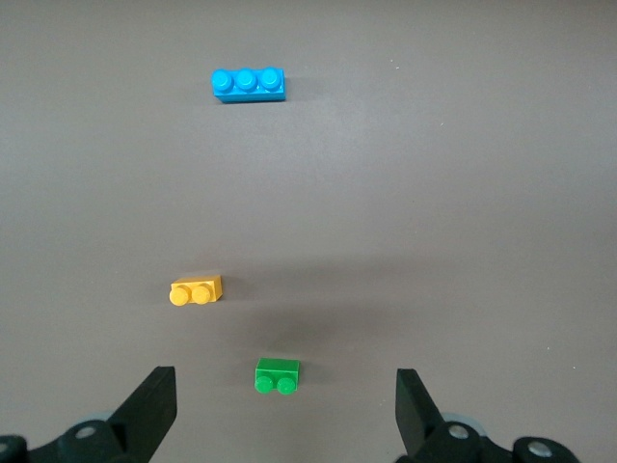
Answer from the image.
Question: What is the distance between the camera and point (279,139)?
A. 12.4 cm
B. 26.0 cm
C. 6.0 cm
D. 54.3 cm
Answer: D

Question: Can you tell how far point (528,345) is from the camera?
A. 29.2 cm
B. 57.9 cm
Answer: B

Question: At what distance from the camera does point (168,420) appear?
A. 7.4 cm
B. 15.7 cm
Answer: B

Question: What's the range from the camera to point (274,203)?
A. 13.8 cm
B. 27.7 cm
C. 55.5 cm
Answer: C

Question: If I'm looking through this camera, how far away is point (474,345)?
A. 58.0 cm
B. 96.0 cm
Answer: A

